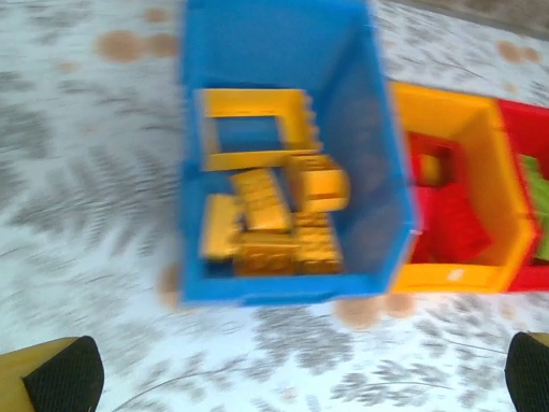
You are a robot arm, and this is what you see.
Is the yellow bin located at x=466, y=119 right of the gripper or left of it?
Right.

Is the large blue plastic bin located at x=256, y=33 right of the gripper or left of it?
Left.

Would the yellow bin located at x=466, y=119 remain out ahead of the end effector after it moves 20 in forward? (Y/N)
N.

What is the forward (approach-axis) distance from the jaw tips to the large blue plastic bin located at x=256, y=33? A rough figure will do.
32 cm.

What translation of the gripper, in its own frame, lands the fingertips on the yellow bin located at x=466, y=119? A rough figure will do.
Right 17 cm, down 4 cm, forward 34 cm.

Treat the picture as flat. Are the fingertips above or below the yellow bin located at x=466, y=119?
Below.

